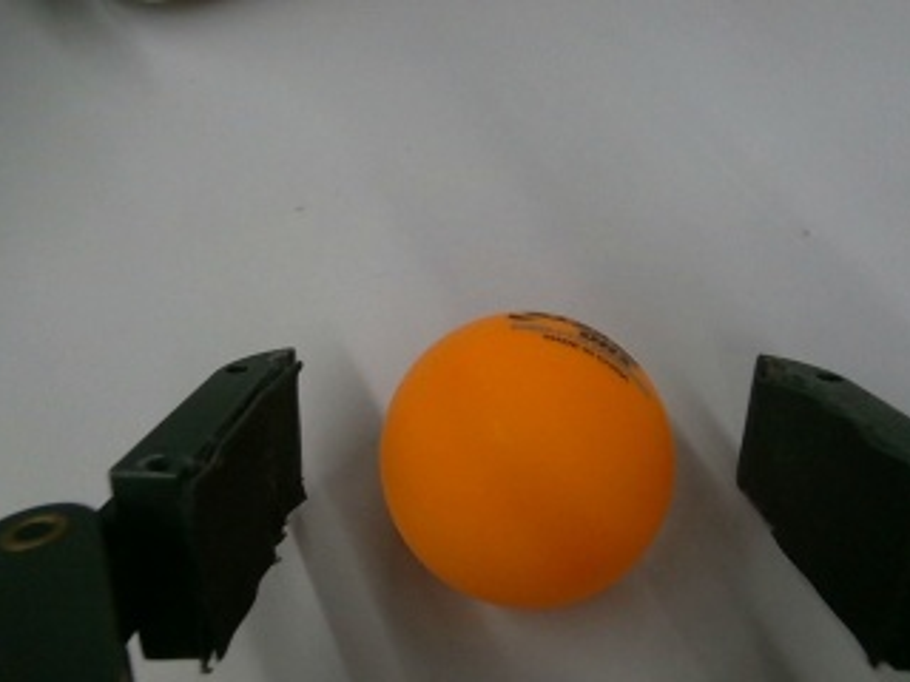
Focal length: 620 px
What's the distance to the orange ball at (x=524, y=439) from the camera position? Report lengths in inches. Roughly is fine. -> 3 inches
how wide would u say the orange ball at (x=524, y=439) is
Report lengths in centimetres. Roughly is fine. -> 4 centimetres
